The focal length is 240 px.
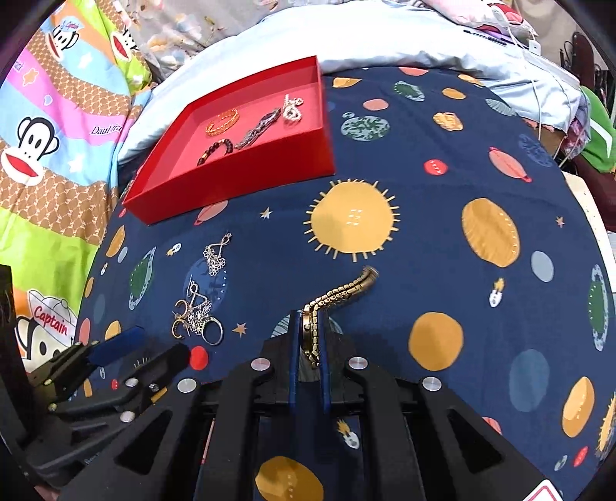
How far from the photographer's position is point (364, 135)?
0.21 metres

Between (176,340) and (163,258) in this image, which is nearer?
(176,340)

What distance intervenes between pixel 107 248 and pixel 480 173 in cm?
48.8

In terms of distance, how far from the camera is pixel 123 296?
8.52 inches

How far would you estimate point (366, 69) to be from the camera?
27.7 cm

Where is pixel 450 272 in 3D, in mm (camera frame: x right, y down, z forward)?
(91, 8, 136)

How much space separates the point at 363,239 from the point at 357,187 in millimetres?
48

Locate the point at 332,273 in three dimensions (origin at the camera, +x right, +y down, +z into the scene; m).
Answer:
(0.016, 0.009, 0.160)

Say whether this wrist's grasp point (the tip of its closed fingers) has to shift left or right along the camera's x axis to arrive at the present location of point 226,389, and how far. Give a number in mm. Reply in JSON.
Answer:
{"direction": "left", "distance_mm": 26}

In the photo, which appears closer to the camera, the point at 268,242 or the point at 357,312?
the point at 357,312

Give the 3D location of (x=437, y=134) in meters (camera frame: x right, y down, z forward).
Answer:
(0.128, -0.125, 0.189)

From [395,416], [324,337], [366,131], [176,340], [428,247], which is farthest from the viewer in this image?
[366,131]

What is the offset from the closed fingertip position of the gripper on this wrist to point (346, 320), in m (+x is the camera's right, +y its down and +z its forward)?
(0.022, 0.001, 0.014)

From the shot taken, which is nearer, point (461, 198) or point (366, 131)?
point (461, 198)

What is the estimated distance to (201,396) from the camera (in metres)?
0.06

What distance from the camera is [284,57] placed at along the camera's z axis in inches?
13.07

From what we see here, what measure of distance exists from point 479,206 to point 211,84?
0.51 meters

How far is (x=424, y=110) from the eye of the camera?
0.21 metres

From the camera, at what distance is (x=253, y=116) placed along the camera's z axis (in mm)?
296

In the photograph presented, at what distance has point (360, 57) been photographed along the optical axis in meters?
0.27

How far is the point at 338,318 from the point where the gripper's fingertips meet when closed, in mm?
23

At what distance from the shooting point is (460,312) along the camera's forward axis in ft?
0.41

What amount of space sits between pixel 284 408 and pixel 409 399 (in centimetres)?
4.0

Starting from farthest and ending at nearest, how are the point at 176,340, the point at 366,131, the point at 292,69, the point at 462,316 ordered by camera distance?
the point at 292,69 → the point at 366,131 → the point at 176,340 → the point at 462,316

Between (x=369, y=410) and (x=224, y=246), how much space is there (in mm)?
176

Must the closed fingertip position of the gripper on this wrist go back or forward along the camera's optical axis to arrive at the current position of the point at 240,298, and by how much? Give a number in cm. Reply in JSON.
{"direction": "forward", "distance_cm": 4.3}

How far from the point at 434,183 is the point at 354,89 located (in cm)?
20.0
